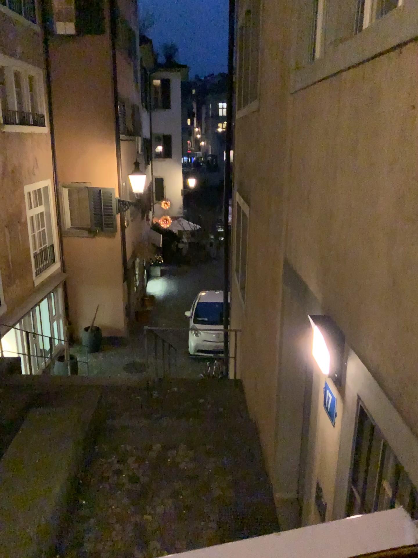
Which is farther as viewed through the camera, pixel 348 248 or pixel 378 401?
pixel 348 248

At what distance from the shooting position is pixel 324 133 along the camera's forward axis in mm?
2461

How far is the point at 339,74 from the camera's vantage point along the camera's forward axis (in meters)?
2.15

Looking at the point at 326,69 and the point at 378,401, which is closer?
the point at 378,401

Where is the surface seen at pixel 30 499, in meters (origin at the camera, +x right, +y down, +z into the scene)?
(-1.30, 1.65, 3.36)

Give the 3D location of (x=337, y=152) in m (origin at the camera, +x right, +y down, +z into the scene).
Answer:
(0.62, -0.58, 2.22)

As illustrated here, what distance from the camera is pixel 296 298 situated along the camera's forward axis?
3.25 metres

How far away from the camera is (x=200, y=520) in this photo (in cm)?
395

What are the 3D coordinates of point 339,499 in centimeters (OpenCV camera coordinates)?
(62, 107, 217)

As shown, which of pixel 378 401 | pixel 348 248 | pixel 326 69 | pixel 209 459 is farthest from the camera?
pixel 209 459

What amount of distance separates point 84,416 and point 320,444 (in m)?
2.91

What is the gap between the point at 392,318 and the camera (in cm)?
159

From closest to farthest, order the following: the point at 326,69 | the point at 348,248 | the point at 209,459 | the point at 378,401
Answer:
the point at 378,401 → the point at 348,248 → the point at 326,69 → the point at 209,459

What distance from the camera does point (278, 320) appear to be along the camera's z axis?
3.83m

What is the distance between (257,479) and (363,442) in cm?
277

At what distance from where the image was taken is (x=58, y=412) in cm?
452

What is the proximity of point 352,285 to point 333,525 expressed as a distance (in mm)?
1485

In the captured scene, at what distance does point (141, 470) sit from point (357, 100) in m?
3.97

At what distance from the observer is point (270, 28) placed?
3.83 meters

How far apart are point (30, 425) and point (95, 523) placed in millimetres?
1033

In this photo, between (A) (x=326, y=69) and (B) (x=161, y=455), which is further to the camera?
(B) (x=161, y=455)

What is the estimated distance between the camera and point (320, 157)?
101 inches

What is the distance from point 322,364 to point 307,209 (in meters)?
1.02
